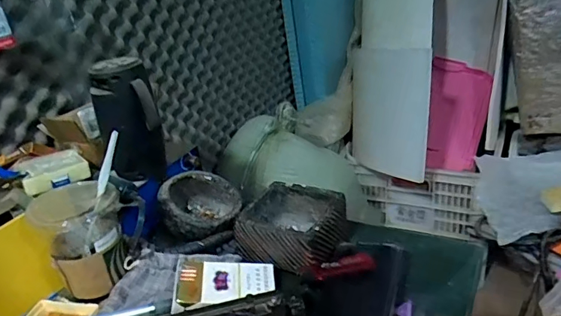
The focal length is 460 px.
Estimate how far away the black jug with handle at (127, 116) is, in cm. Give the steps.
Edges: (112, 59), (145, 179)
Real size ≈ 15.9 cm
Size in pixels = √((145 − 112)² + (179 − 59)²) = 124 px
Distance = focal length × real size / size in pixels = 460 × 15.9 / 124 = 59.0 cm
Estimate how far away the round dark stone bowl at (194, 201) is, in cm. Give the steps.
Edges: (157, 200), (242, 200)
Real size ≈ 11.3 cm
Size in pixels = 242 − 157 = 85 px
Distance = focal length × real size / size in pixels = 460 × 11.3 / 85 = 61.2 cm
